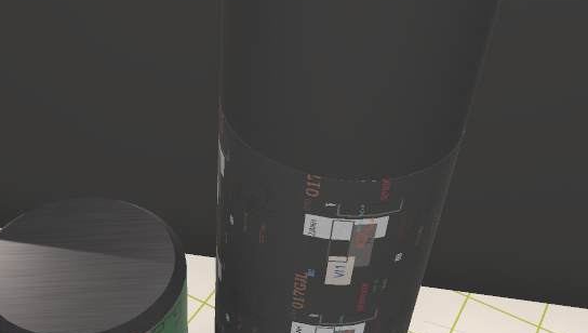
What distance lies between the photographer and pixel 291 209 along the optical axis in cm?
26.1

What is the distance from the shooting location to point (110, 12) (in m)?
0.339

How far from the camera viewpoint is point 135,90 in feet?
1.192

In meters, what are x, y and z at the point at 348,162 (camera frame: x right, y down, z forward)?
(0.017, -0.001, 0.244)

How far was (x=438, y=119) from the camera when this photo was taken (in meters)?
0.243

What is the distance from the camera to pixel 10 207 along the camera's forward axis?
421 millimetres

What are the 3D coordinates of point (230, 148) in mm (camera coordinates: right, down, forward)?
(-22, -6, 270)

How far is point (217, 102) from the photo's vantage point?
363mm

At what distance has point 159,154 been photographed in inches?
15.21

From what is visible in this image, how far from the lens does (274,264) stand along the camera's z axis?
0.281 m

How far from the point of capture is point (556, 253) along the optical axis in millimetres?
399
